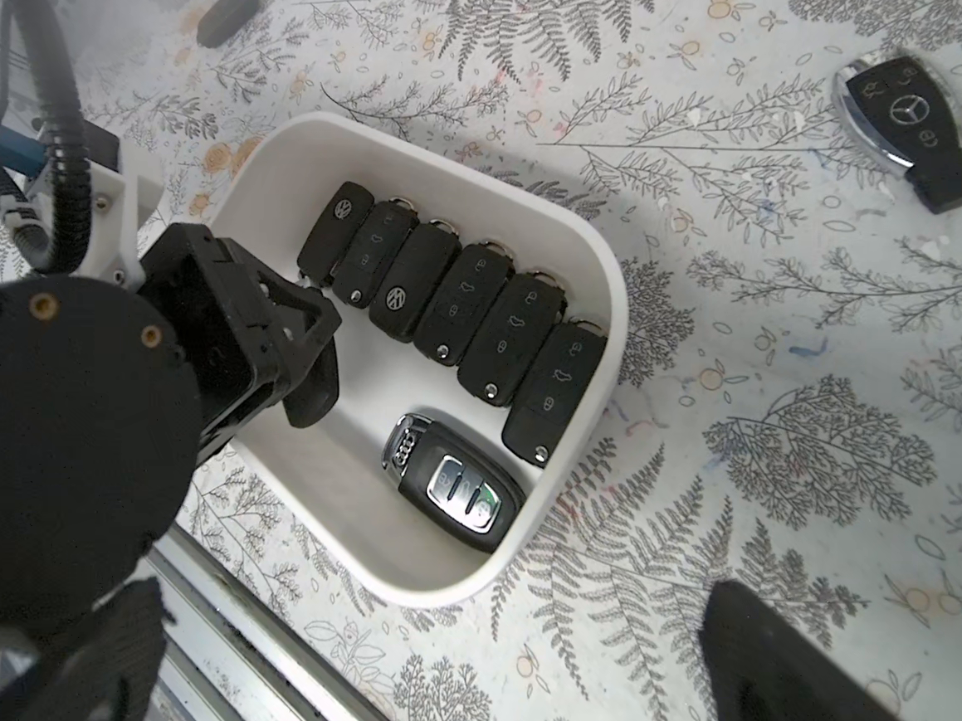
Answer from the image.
Query: Is the gripper going to be short of the shallow white plastic storage box at pixel (346, 486) even after moving 20 centimeters in the direction it points?
Result: no
Query: I need to line up with the shallow white plastic storage box at pixel (346, 486). How far sideways in centimetres? Round it. Positive means right.
Result: -4
